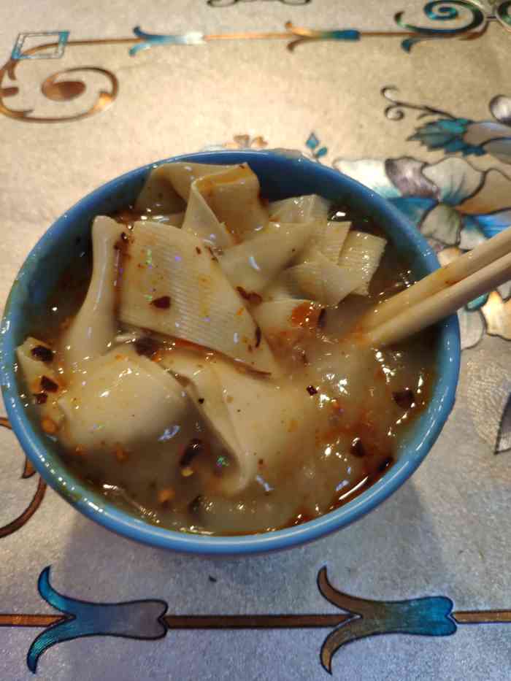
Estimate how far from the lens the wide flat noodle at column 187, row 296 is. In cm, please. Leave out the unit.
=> 21.6
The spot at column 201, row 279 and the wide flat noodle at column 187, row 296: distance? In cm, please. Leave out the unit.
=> 0.6
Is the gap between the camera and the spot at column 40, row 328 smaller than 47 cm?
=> yes
